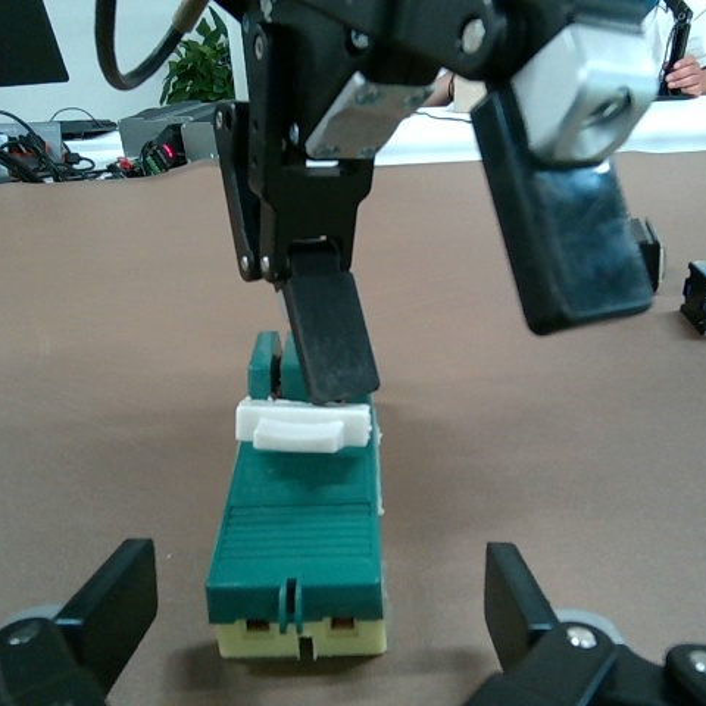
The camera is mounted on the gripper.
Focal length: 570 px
Input: pointing line of jaws within 1.8 centimetres of the white lever at pixel (305,424)
Write 1 for yes and 0 for no.
Output: 0
Input: Are my fingertips within 1 centimetre of the load switch at pixel (300,515)? Write 1 for yes and 0 for no.
Output: 0
